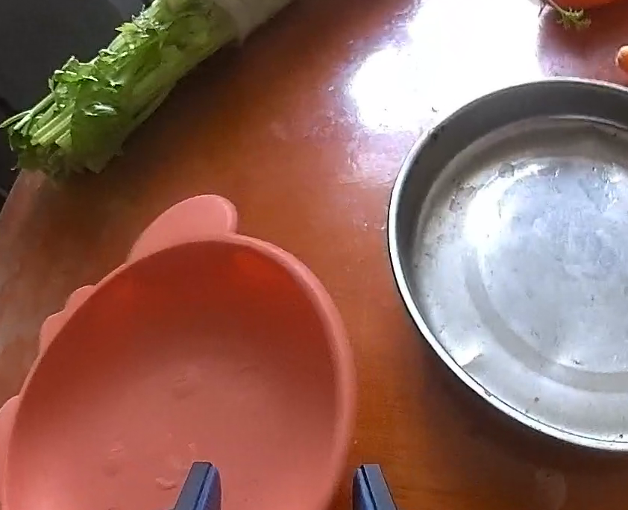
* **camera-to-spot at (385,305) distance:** 15.5 centimetres.
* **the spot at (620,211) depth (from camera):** 14.2 centimetres.
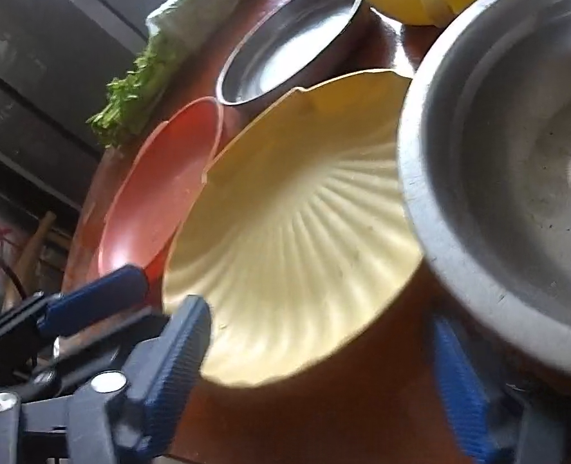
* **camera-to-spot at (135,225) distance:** 30.1 centimetres.
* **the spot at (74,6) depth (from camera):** 77.2 centimetres.
